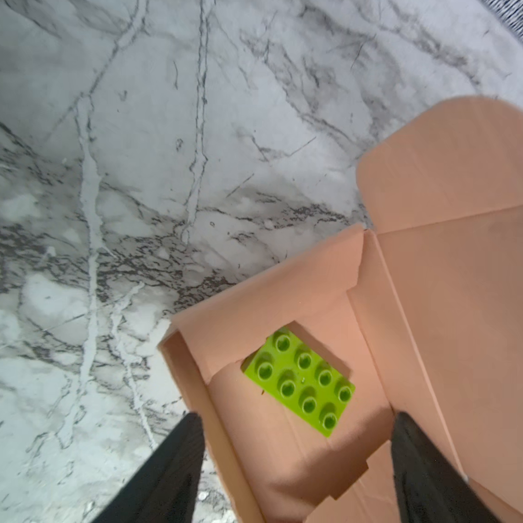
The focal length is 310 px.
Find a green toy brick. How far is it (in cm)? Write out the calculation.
Location: (283, 367)
Edges: (282, 403), (320, 357)
Apparent size = √((320 - 282)² + (403 - 357)²) = 60 px
True size ≈ 3.1 cm
Distance from the camera = focal length · true size / apparent size = 310 · 3.1 / 60 = 16.0 cm
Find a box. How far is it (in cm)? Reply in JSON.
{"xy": [519, 313], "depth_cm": 10.4}
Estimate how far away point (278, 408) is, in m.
0.179
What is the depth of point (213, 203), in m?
0.174
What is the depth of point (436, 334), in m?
0.144
